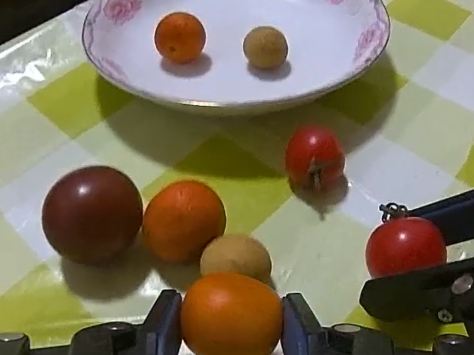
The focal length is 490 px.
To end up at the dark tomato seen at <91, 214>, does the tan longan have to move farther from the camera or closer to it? closer
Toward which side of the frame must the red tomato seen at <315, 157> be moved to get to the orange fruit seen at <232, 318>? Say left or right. left
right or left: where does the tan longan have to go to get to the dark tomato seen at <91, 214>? left
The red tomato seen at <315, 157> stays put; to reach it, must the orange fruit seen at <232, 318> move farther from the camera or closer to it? farther
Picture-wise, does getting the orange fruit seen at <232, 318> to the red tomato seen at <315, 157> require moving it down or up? up
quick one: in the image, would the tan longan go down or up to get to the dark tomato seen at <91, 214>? down
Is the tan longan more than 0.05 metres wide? no
